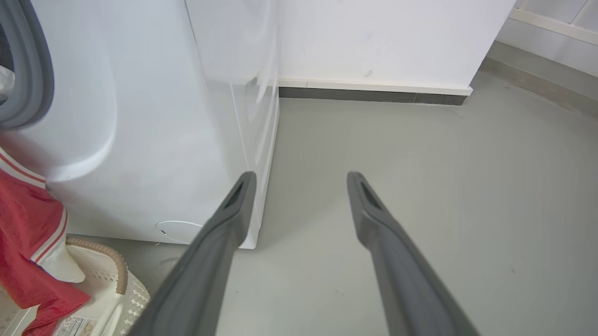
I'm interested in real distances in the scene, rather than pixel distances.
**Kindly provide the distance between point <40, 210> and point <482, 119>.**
1136 mm

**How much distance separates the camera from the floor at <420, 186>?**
597 mm

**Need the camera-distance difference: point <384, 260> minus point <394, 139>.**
-643 mm

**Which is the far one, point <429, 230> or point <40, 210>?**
Point <429, 230>

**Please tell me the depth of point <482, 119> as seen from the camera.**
786 mm

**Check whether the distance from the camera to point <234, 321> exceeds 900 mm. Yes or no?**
No

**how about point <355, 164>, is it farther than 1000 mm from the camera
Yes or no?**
No

